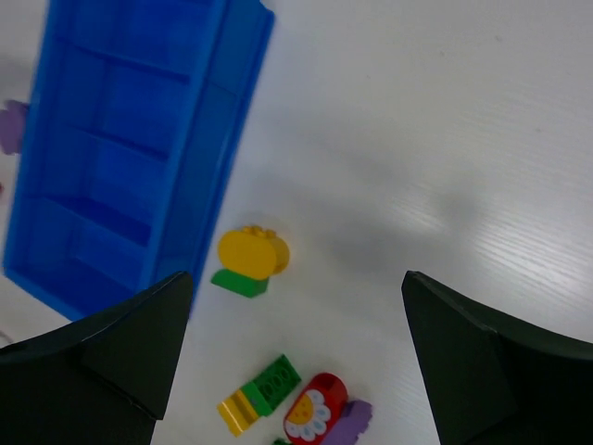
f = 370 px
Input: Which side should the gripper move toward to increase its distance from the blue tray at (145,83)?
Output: Right
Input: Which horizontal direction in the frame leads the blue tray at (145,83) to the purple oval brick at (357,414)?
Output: Right
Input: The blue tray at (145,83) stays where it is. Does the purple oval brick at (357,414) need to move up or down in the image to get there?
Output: Up
